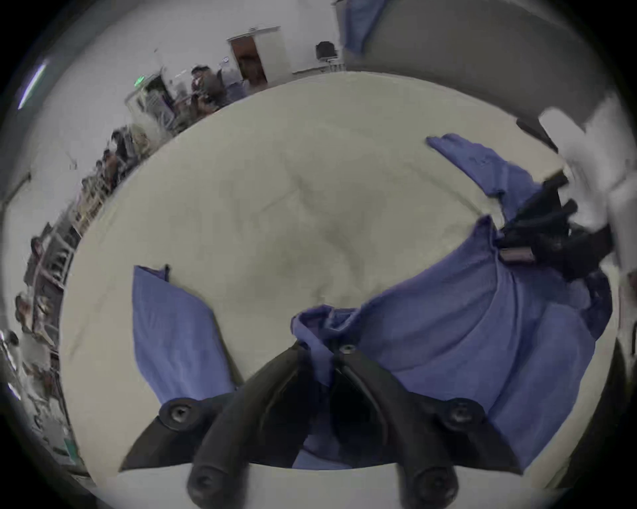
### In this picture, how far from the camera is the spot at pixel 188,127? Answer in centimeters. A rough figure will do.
238 centimeters

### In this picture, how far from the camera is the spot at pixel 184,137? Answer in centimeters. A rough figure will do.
56 centimeters

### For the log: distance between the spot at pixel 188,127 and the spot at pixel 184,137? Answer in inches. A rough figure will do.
124 inches

